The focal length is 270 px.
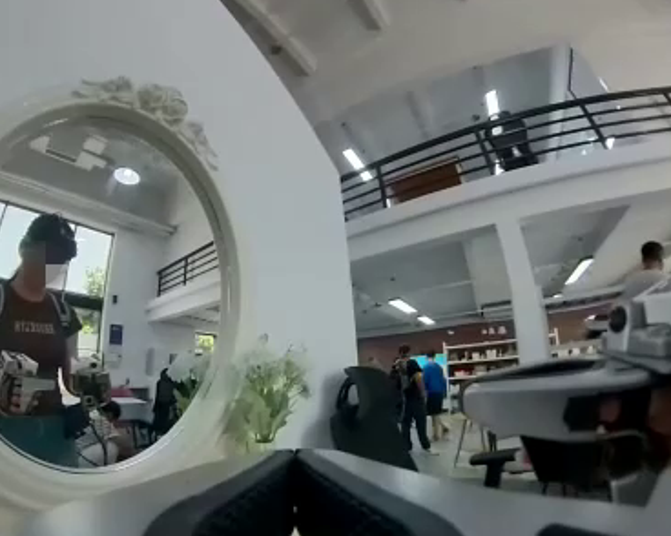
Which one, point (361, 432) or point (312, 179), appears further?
point (312, 179)

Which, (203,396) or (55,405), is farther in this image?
(203,396)

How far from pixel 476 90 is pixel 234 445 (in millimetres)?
5537

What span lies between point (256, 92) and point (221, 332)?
30.83 inches

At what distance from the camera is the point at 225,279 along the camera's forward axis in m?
0.515

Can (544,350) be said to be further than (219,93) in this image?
Yes

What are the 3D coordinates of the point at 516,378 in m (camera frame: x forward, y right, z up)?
(0.144, 0.110, -0.061)

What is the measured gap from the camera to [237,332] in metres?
0.471

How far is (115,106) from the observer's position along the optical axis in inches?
13.69

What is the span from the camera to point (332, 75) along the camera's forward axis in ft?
13.342

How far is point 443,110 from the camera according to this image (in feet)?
14.419

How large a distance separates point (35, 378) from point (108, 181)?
318 millimetres

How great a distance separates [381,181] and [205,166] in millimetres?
3145

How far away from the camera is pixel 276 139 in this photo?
845 mm

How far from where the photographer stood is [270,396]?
38.3 centimetres

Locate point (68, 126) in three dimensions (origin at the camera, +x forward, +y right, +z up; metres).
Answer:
(0.290, -0.396, 0.242)

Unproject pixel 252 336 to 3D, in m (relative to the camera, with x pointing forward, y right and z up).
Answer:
(0.501, -0.159, -0.131)

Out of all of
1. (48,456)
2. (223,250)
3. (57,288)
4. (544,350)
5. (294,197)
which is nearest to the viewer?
(48,456)

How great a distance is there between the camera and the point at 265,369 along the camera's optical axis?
0.385 m

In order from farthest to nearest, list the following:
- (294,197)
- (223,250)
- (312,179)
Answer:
(312,179) → (294,197) → (223,250)

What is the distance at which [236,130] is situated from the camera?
0.643 m

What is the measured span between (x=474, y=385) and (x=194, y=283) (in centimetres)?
46.5

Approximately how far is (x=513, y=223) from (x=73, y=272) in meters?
2.994
